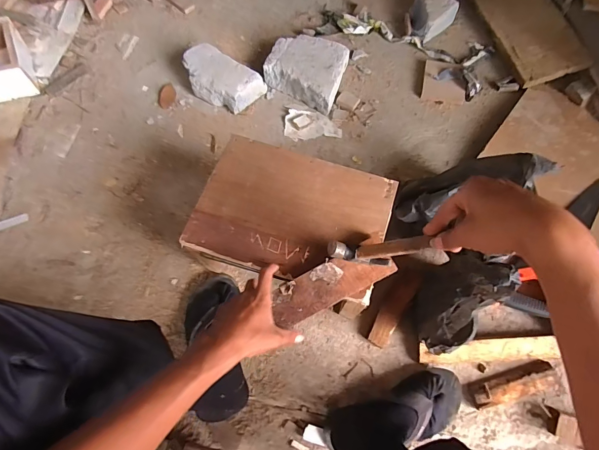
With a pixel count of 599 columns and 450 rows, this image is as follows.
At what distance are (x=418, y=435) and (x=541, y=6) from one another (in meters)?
1.155

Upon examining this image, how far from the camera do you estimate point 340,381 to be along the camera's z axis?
2.361 ft

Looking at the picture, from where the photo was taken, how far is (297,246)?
1.945ft

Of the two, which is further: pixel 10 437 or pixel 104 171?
pixel 104 171

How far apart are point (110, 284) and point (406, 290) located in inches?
25.12

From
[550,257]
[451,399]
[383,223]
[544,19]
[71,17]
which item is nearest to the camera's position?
[550,257]

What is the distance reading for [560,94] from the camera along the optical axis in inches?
36.99

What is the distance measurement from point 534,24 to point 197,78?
3.078ft

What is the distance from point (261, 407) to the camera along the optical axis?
73.0 centimetres

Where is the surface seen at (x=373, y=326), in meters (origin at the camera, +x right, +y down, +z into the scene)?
(0.154, 0.207, 0.732)

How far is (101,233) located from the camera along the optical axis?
0.837m

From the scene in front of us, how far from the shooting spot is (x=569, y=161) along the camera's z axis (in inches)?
33.51

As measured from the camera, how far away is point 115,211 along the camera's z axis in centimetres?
85.5

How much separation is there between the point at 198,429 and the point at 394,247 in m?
0.557

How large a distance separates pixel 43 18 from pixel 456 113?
4.009 ft

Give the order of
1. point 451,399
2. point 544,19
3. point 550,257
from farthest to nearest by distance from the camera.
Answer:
point 544,19
point 451,399
point 550,257

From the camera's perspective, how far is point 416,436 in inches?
25.22

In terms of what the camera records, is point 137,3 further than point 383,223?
Yes

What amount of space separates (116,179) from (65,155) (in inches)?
6.29

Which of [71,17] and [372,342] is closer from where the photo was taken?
[372,342]

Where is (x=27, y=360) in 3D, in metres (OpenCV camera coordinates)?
(-0.262, 0.130, 0.360)

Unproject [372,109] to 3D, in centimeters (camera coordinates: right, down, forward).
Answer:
(19.8, -30.8, 93.8)

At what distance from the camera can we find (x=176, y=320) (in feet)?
2.516
